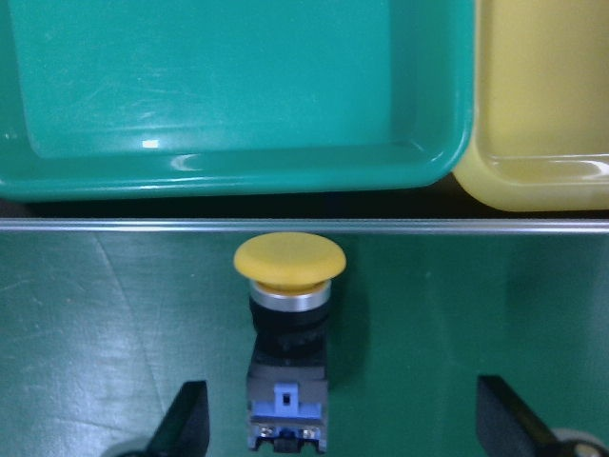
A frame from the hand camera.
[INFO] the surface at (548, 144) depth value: 23.3 centimetres
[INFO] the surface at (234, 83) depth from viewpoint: 22.9 centimetres
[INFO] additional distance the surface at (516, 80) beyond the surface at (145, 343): 4.0 centimetres
